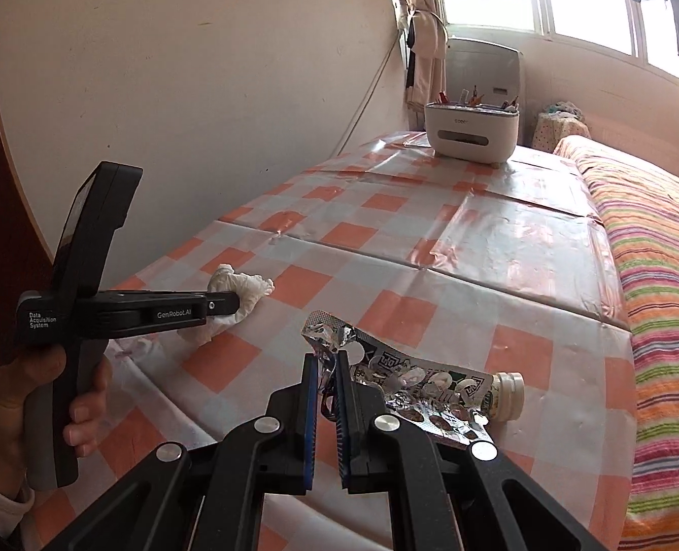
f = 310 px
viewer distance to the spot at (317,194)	20.3 inches
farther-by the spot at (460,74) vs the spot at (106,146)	44.5 inches
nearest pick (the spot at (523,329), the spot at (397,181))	the spot at (523,329)
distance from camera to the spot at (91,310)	4.8 inches
